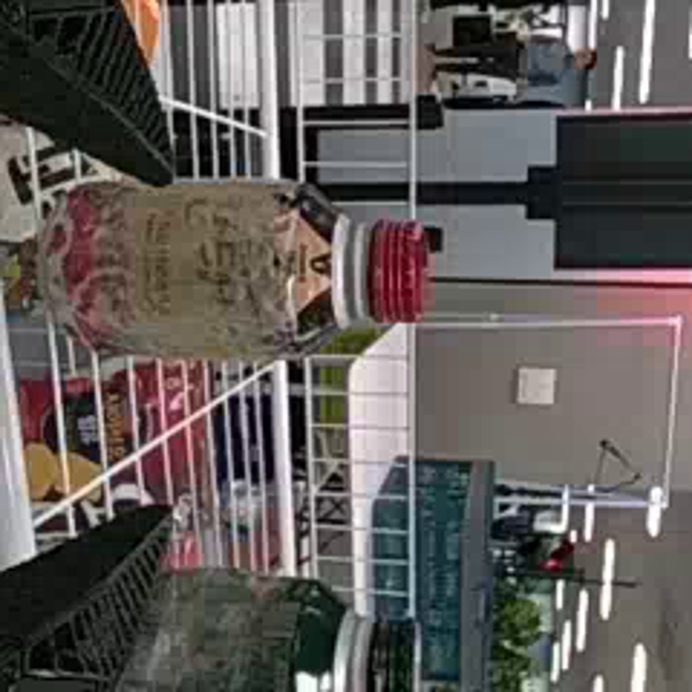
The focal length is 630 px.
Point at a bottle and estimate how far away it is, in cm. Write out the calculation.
Location: (197, 269)
Endpoints: (38, 269), (425, 269)
Apparent size = 425 − 38 = 387 px
Physical size ≈ 13.4 cm
Distance from the camera = focal length × physical size ÷ apparent size = 630 × 13.4 ÷ 387 = 21.8 cm
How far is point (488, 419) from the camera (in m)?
2.189
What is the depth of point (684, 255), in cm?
133.6
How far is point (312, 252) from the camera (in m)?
0.212
